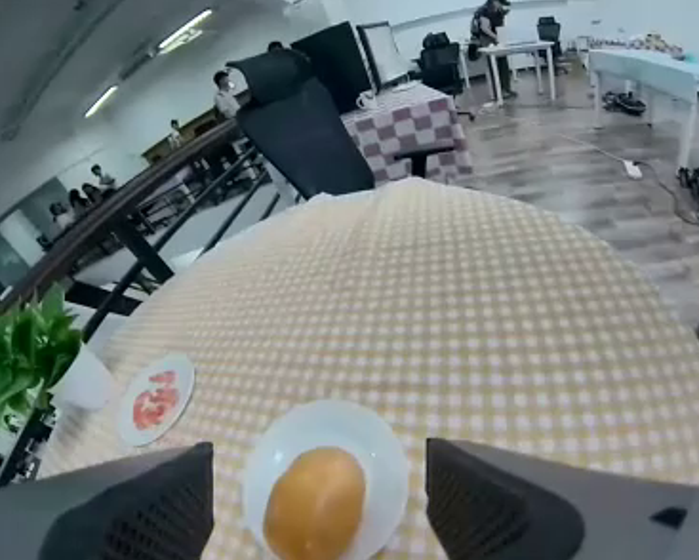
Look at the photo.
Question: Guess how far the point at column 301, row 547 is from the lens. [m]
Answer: Roughly 0.143 meters from the viewpoint.

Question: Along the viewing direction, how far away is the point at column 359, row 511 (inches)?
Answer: I'd estimate 6.7 inches.

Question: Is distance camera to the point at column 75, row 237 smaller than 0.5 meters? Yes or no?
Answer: no

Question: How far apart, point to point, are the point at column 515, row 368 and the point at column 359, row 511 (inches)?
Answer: Around 7.5 inches, point to point.

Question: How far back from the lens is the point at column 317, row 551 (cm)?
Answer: Around 14.4 centimeters.

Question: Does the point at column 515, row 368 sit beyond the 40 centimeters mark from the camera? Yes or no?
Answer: no

